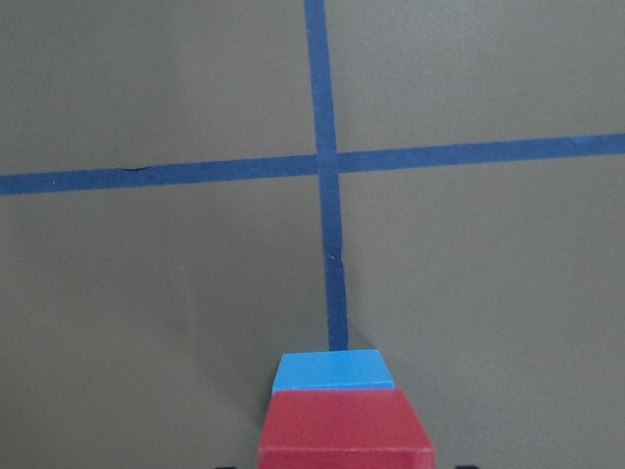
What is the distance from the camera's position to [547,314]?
223 mm

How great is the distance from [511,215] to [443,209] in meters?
0.033

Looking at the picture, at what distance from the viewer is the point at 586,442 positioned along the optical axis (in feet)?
0.736

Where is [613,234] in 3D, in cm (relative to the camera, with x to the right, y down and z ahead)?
(14.8, -0.1, 22.2)

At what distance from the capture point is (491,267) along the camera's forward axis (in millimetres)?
223

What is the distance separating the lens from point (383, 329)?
0.225 m

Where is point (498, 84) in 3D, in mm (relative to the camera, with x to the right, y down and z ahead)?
(91, -74, 221)

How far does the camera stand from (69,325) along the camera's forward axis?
0.227 m

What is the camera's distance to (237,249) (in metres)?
0.225

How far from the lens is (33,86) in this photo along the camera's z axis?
8.83 inches

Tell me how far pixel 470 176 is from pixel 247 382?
15.0cm

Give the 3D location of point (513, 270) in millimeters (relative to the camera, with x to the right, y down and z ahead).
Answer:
(99, 16, 223)

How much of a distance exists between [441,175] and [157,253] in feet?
0.478

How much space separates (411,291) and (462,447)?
0.268ft

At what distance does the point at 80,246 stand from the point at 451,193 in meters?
0.186

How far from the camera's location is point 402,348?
0.225 meters

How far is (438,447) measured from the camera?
0.740 feet

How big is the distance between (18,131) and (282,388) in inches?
7.16
